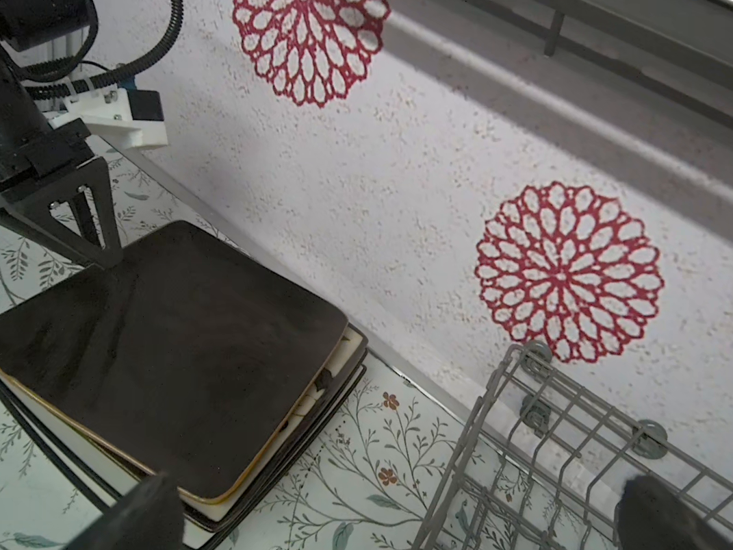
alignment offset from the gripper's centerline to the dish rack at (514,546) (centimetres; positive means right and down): [9.5, 29.5]
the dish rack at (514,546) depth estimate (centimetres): 37.9
